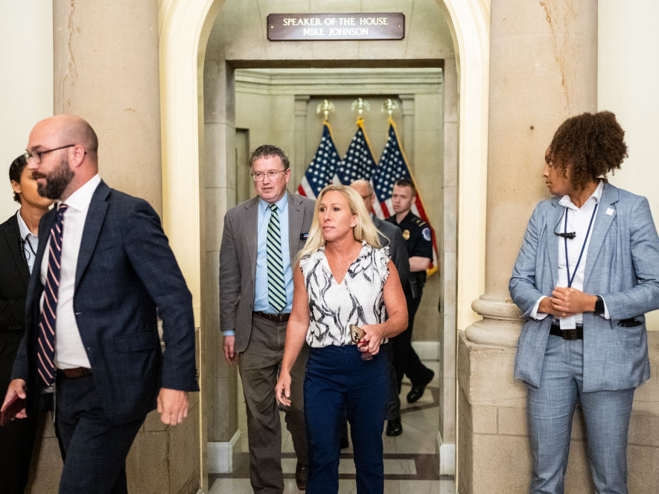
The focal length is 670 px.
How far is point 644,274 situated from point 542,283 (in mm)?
378

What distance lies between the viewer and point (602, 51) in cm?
355

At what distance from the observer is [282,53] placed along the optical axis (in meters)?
4.31

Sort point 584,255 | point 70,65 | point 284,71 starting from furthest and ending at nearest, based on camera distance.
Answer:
point 284,71, point 70,65, point 584,255

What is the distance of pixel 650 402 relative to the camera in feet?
9.70

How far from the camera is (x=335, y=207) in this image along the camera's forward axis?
2874 mm

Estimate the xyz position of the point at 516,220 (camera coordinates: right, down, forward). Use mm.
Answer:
(883, -125, 3169)

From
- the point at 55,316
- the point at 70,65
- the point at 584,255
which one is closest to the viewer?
the point at 55,316

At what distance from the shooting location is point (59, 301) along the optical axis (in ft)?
6.99

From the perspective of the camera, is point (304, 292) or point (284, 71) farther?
point (284, 71)

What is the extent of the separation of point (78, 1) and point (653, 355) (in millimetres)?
3128

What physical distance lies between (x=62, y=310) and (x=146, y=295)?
26 cm

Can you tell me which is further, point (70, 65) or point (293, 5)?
point (293, 5)

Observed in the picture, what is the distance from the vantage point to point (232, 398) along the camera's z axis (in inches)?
183

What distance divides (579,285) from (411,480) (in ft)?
6.73

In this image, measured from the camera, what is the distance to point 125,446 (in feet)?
7.22

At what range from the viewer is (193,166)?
375cm

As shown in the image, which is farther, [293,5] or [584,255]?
[293,5]

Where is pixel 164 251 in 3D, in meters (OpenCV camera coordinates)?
(-0.53, 0.01, 2.15)

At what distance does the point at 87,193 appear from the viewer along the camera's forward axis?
2175mm

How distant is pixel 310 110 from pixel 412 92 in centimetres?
122

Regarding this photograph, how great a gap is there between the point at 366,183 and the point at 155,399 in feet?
9.60

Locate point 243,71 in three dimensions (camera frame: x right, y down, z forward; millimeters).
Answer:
(-979, -1989, 7651)
